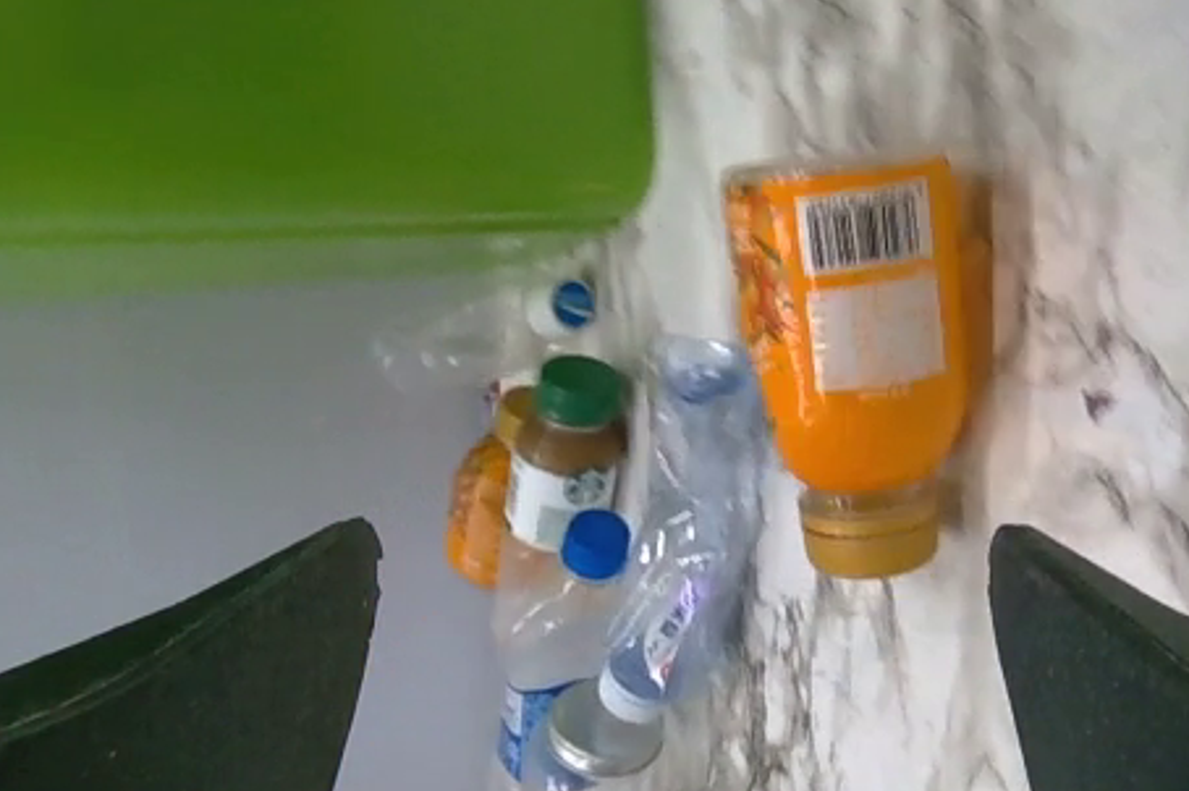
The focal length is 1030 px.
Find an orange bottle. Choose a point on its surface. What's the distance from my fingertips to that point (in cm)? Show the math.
Where the fingertips would meet: at (682, 549), depth ~ 14.9 cm
Orange bottle: at (844, 247), depth ~ 25.7 cm
Ahead = object depth - fingertip depth = 25.7 - 14.9 = 10.8 cm
Right of the fingertips ~ 3.6 cm
Down from the fingertips ~ -6.2 cm
Total distance = sqrt(ahead**2 + right**2 + down**2) = sqrt(10.8**2 + 3.6**2 + (-6.2)**2) = 13.0 cm
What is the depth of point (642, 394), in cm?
49.7
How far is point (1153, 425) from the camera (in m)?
0.249
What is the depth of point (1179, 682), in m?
0.088
